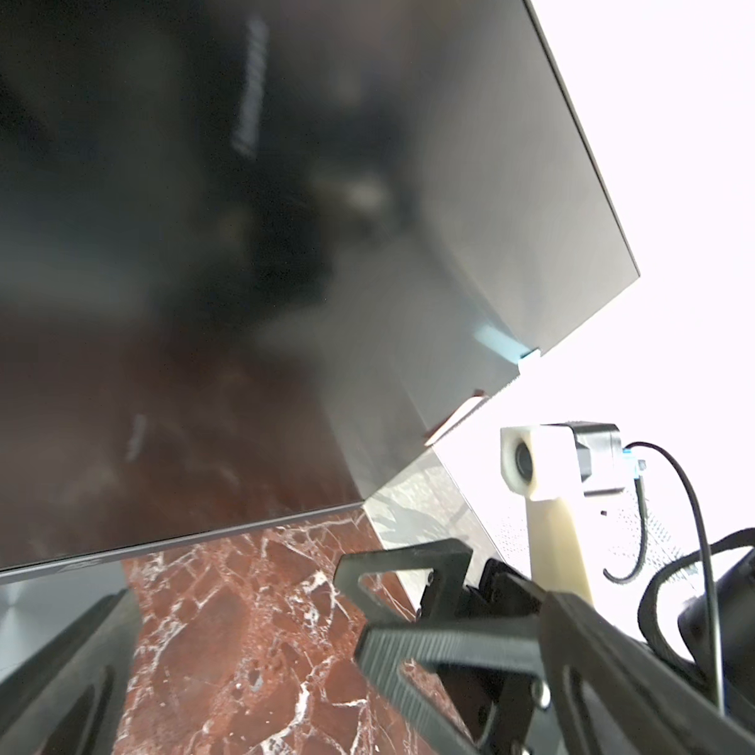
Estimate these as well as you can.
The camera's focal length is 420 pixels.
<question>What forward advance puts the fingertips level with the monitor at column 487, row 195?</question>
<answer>13.7 cm.</answer>
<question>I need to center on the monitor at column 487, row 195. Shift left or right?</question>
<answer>Right.</answer>
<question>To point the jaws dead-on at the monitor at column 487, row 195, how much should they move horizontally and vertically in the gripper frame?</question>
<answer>Right 6.6 cm, then up 7.0 cm.</answer>
